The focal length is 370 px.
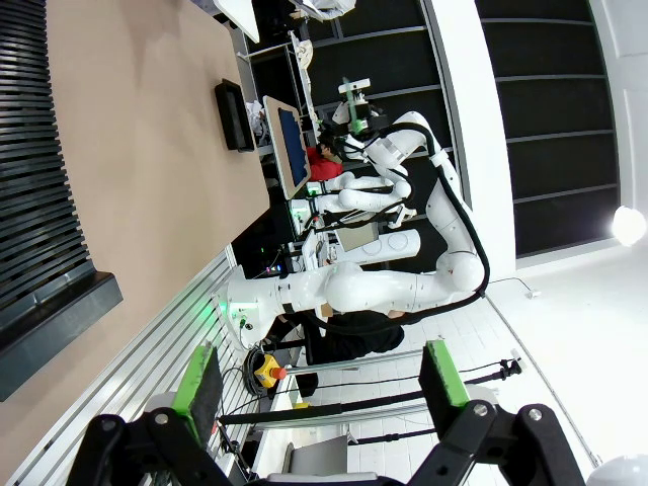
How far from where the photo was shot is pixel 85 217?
0.346 meters

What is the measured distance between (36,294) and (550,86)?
18.593ft

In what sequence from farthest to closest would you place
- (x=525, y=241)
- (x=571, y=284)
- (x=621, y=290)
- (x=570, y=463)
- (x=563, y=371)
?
(x=525, y=241) → (x=571, y=284) → (x=621, y=290) → (x=563, y=371) → (x=570, y=463)

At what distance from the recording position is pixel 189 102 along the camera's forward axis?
2.170 ft

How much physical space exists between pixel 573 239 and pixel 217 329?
18.701ft

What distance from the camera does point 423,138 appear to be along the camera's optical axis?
0.959m

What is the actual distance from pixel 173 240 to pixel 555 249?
225.81 inches

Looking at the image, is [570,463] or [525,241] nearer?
[570,463]

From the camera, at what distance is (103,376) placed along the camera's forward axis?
1.644ft

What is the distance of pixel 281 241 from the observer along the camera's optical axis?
80.61 inches

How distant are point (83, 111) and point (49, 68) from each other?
0.248 feet

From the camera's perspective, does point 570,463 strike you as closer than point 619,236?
Yes

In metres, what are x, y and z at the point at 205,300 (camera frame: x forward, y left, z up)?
(0.895, 0.301, -0.131)

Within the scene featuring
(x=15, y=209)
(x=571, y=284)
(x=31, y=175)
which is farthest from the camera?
(x=571, y=284)

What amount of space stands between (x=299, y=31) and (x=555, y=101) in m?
3.667

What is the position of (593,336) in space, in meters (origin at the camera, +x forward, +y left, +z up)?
(3.086, -2.888, -0.942)

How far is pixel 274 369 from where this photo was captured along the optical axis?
3.549 ft

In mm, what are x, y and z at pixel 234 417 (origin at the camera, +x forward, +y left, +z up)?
(723, 193, -367)

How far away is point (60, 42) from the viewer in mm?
297

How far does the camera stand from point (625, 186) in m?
4.288

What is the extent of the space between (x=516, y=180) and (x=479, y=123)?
39.93 inches

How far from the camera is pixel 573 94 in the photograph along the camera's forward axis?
4106 millimetres

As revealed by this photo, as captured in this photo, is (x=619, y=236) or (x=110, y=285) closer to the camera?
(x=110, y=285)
